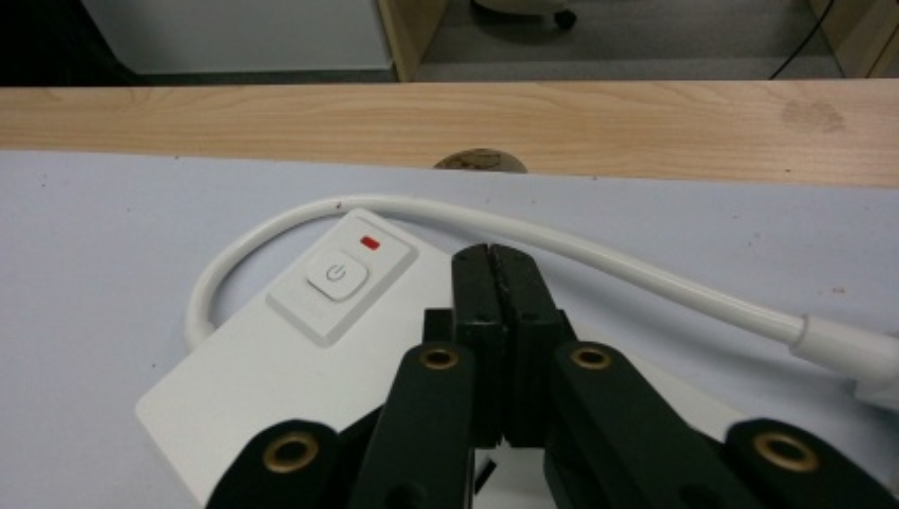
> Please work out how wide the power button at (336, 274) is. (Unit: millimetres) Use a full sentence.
A gripper closing on the power button at (336, 274) needs an opening of about 12 millimetres.
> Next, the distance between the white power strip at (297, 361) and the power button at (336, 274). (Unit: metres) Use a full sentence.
The estimated distance from the power button at (336, 274) to the white power strip at (297, 361) is 0.026 metres.
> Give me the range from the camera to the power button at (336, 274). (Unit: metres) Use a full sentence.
The depth of the power button at (336, 274) is 0.130 metres.
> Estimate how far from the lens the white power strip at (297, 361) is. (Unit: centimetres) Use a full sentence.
Measured from the camera, the white power strip at (297, 361) is 11.7 centimetres away.
